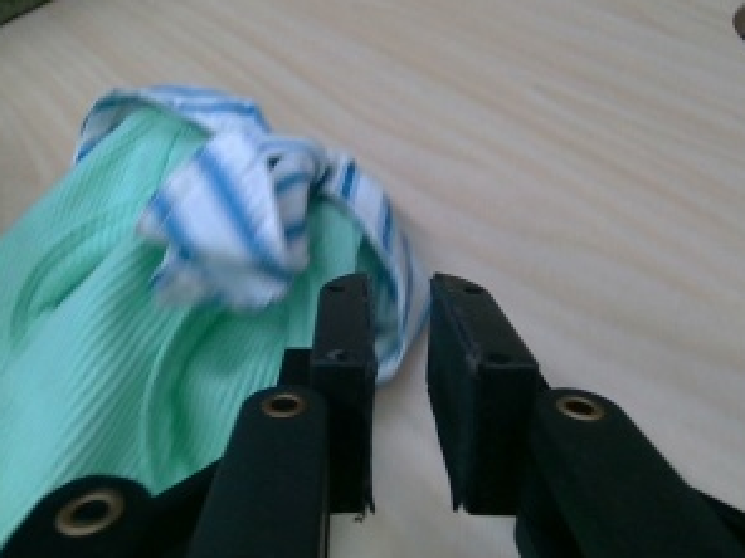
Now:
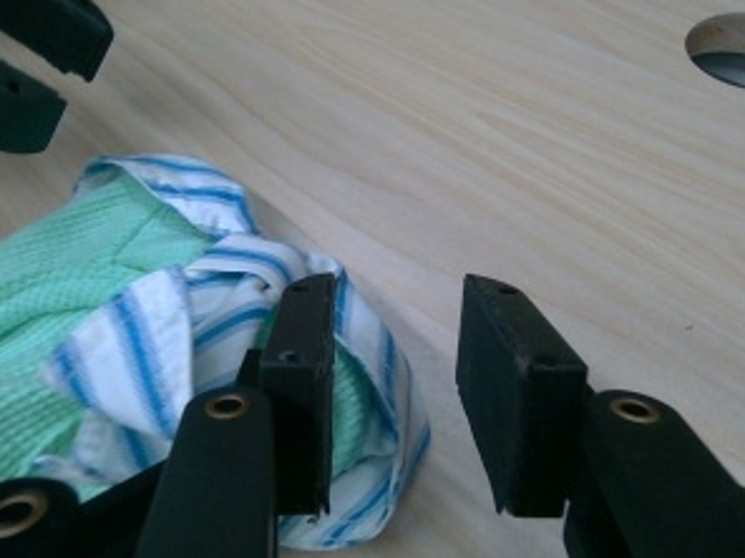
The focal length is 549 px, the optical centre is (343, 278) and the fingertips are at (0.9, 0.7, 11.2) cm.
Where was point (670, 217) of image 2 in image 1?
[729, 181]
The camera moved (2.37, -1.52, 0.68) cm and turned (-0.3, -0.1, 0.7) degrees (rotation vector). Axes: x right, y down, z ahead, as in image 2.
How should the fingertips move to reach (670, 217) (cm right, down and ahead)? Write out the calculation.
Match in image 1: (729, 181)
Lens distortion: small
With the camera's turn undone = (729, 181) rotated by (0.3, 0.1, -0.7) degrees = (730, 173)
Disparity in x = 730 - 670 = 60 px
Pixels from centre = 730 - 343 = 387 px
Depth = (focal length · move right - pixels from centre · move ahead) / disparity = (549 · 2.37 - 387 · 0.68) / 60 = (1301.13 - 263.16) / 60 = 1037.97 / 60 = 17.3 cm
Right of the camera = (x - centre x) · depth / focal length = (670 - 343) · 17.3 / 549 = 10.3 cm
Down from the camera = (y - centre y) · depth / focal length = (217 - 278) · 17.3 / 549 = -1.9 cm
From the fingertips = (right, down, depth) - fingertips = (10.3, -1.9, 17.3) - (0.9, 0.7, 11.2) = (9.4, -2.6, 6.1) cm
Between the fingers? no
